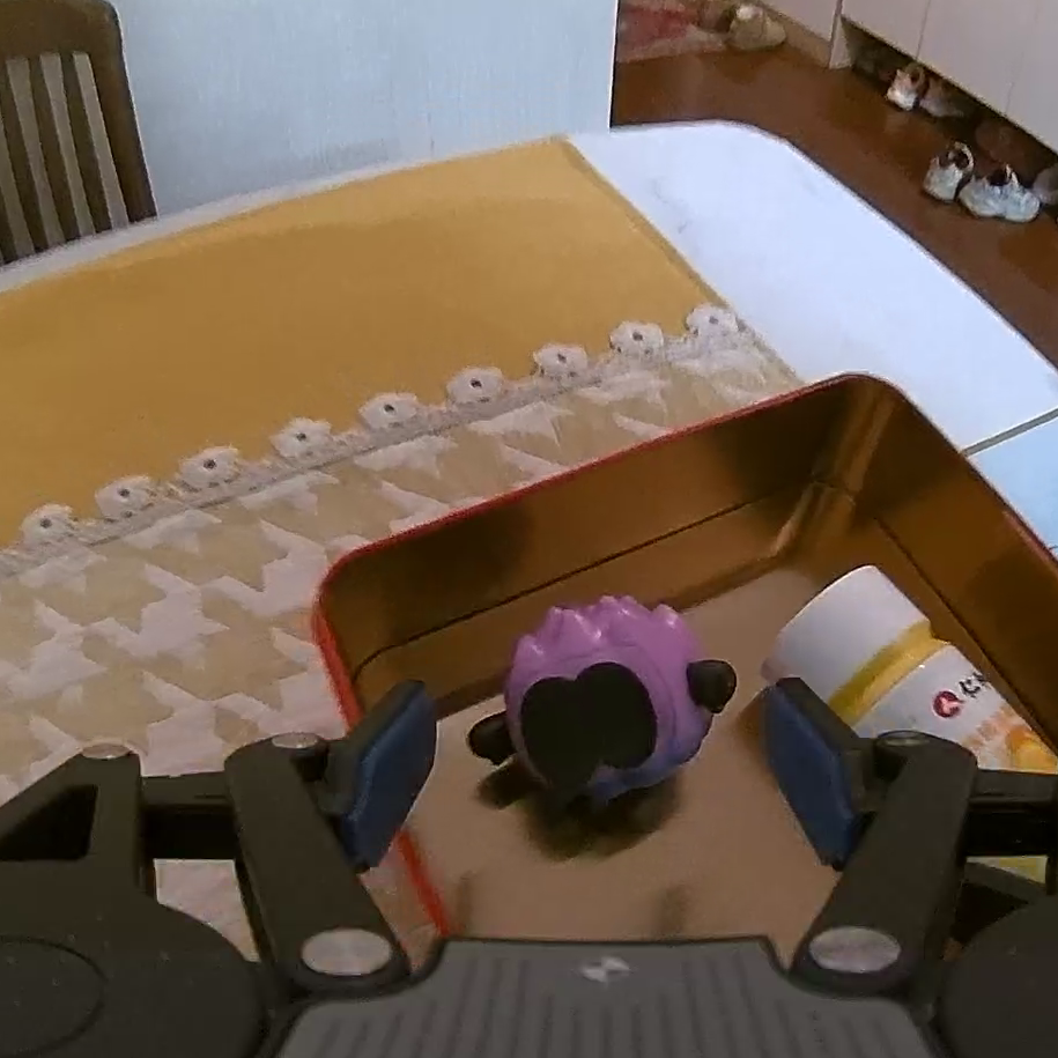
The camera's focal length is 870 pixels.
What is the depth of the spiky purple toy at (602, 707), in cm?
20.8
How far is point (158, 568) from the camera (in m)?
0.268
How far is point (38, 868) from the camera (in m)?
0.062
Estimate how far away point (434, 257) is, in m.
0.379
